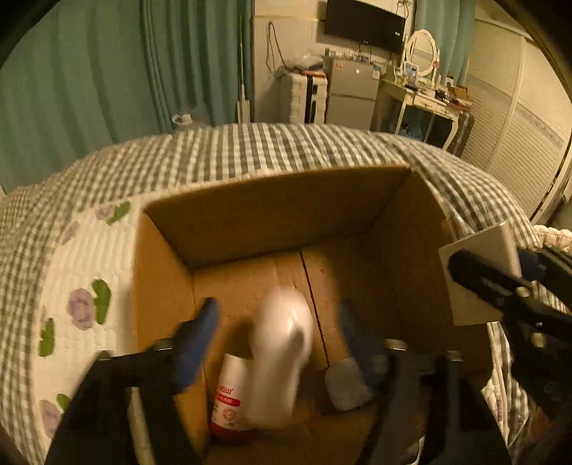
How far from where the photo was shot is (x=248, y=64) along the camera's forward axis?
135.6 cm

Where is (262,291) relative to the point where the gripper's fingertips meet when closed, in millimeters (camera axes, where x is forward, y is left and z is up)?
(79, 14, -11)

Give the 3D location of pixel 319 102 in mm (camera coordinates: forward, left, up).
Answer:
(1309, -295, 1011)

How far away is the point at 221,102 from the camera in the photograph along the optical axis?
162.2cm

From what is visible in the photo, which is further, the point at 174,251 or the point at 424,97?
the point at 424,97

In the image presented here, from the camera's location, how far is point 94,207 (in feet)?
0.787

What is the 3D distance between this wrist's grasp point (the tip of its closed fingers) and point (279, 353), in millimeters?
44

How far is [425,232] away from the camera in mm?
156

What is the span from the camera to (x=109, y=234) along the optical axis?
22.1 centimetres

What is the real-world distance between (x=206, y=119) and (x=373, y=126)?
1541mm

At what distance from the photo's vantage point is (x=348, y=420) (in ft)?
0.448

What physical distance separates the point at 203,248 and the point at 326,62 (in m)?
1.651

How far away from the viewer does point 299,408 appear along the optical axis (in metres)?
0.157

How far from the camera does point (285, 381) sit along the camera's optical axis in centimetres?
13.2

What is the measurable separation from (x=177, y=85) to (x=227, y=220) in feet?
6.618

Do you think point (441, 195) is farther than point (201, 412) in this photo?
Yes

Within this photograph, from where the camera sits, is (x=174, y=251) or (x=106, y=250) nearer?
(x=174, y=251)

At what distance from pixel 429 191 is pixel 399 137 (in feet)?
1.191

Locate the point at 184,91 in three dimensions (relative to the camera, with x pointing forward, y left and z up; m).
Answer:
(1.459, 0.819, 1.343)

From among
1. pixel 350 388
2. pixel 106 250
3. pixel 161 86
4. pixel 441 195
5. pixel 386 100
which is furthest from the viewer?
pixel 386 100

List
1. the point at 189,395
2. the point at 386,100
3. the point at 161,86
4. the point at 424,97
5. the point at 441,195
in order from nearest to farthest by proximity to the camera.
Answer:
the point at 189,395
the point at 441,195
the point at 424,97
the point at 161,86
the point at 386,100

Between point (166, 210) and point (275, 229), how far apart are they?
0.303ft

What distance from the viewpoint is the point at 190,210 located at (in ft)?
0.461

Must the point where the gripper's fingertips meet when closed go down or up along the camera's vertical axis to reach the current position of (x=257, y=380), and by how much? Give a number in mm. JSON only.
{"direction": "down", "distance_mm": 61}

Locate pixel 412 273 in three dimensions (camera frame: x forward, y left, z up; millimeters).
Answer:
(179, -127, -27)

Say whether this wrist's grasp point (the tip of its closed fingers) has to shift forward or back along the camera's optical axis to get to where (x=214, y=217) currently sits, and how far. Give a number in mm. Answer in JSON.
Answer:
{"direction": "forward", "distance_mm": 25}

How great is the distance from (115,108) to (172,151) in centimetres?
123.5
